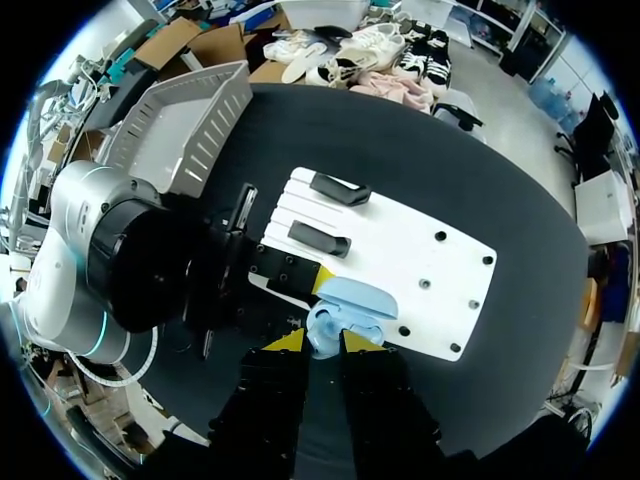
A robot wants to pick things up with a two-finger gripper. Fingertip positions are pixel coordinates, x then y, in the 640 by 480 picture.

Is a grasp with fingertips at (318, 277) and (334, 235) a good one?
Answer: No

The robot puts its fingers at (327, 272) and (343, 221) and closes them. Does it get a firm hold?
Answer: No

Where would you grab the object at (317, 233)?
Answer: [[281, 246], [357, 230]]

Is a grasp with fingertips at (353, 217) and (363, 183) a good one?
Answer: Yes

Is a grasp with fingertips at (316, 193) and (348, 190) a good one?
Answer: No

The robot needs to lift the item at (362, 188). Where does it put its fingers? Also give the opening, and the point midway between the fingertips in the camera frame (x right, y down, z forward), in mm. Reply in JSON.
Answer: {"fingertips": [[333, 211], [346, 179]], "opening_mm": 43, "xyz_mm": [19, -66, 240]}

